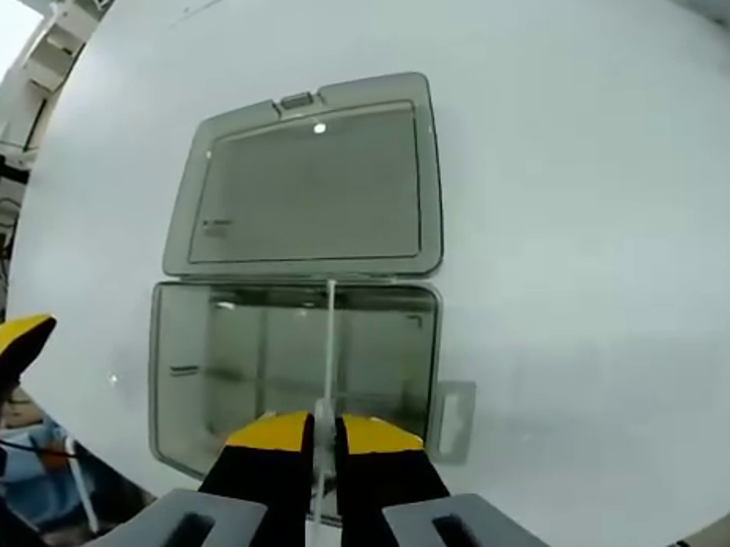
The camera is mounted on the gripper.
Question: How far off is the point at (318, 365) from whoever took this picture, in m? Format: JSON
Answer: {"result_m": 0.183}

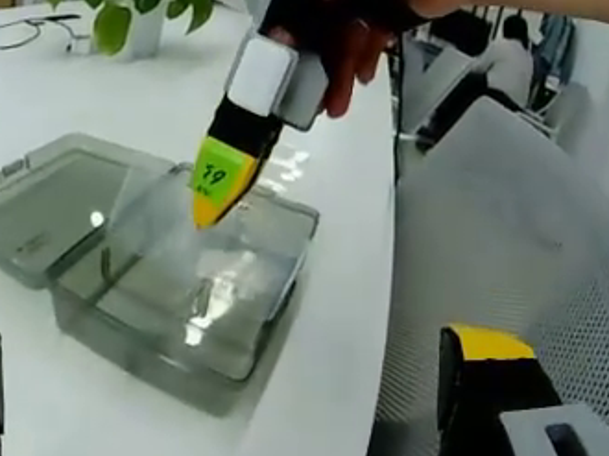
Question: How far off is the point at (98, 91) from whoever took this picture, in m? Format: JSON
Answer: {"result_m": 0.460}

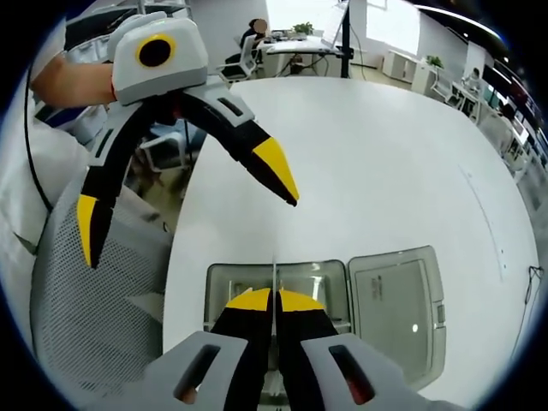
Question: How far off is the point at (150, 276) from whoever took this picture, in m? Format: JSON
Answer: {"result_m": 0.179}

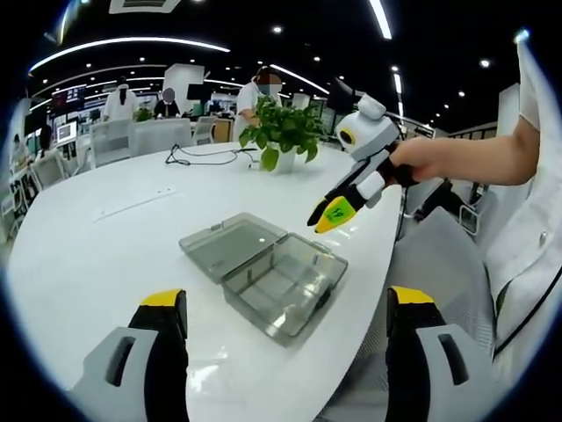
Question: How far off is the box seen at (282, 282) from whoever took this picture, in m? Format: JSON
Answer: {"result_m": 0.275}

